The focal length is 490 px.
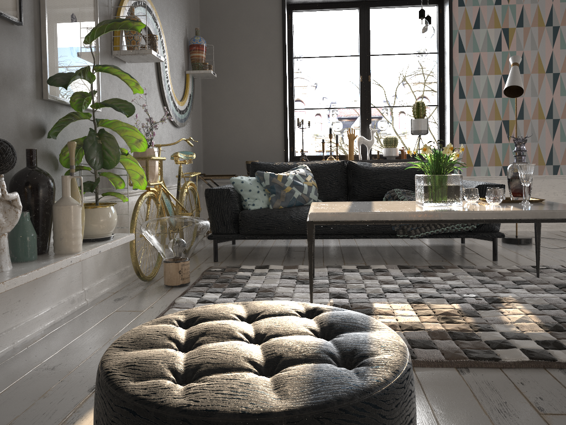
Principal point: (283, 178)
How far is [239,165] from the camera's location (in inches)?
216

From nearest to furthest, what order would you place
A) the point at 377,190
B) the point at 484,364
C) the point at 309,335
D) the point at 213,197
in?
the point at 309,335, the point at 484,364, the point at 213,197, the point at 377,190

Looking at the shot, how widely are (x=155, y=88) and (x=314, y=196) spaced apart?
159 cm

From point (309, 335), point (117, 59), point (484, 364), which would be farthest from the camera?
point (117, 59)

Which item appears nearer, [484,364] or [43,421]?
[43,421]

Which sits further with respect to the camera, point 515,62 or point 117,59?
point 515,62

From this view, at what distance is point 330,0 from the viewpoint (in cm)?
547

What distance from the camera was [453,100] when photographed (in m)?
5.30

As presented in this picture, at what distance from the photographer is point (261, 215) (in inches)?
150

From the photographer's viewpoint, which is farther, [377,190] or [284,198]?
[377,190]

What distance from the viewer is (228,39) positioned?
5461mm

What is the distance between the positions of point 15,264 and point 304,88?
35090 mm

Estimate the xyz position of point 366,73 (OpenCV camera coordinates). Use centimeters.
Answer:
(95, -119, 555)

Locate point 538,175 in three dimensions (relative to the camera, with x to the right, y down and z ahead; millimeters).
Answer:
(2729, -36, 5221)

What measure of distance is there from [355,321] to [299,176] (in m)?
2.88

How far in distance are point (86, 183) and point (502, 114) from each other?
445 cm

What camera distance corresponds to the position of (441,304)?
100 inches

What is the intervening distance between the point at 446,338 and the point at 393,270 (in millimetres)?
1336

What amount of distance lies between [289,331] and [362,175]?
3172mm

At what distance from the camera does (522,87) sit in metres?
4.19

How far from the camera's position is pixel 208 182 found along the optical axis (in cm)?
550

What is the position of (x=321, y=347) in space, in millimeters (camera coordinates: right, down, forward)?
(85, 371, 1078)

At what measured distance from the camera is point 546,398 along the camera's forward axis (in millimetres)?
1552
